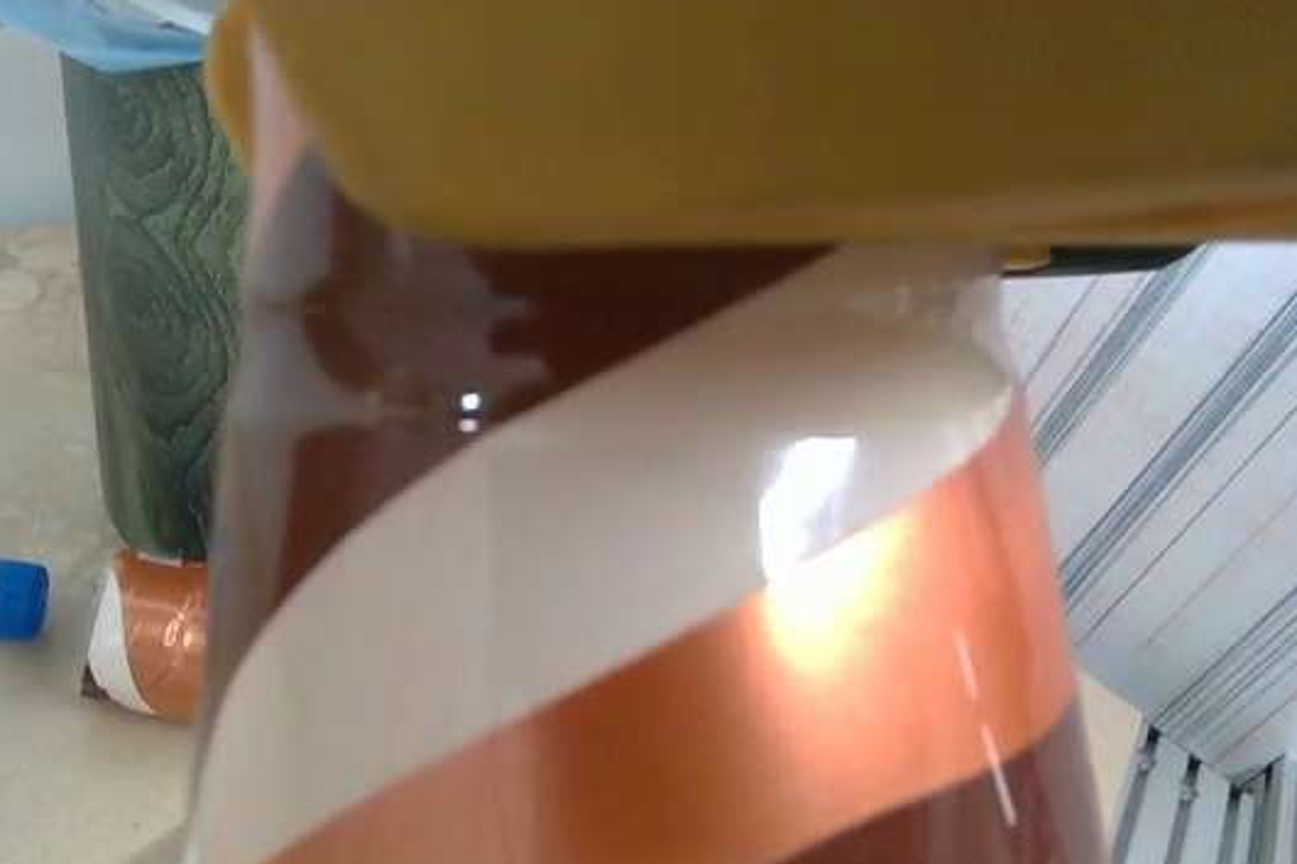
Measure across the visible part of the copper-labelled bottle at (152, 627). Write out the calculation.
Physical span ≈ 5.3 cm
Endpoints: (135, 710), (166, 561)
Span in the image = sqrt((166 - 135)^2 + (710 - 561)^2) = 152 px
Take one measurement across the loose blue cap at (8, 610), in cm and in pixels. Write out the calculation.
Physical span ≈ 3.2 cm
Endpoints: (4, 642), (16, 560)
Span in the image = sqrt((16 - 4)^2 + (642 - 560)^2) = 83 px
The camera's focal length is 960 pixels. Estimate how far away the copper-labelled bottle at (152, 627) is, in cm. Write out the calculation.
Distance = focal length * physical span / span in the image = 960 * 5.3 / 152 = 33.5 cm
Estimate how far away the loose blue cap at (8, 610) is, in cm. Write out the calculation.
Distance = focal length * physical span / span in the image = 960 * 3.2 / 83 = 37.0 cm
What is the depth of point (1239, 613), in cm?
62.0
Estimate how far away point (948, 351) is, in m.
0.06
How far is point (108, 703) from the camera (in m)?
0.36
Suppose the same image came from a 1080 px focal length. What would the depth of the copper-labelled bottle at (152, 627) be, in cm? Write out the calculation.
Distance = focal length * physical span / span in the image = 1080 * 5.3 / 152 = 37.7 cm
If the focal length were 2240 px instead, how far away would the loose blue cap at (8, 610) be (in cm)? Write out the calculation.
Distance = focal length * physical span / span in the image = 2240 * 3.2 / 83 = 86.4 cm
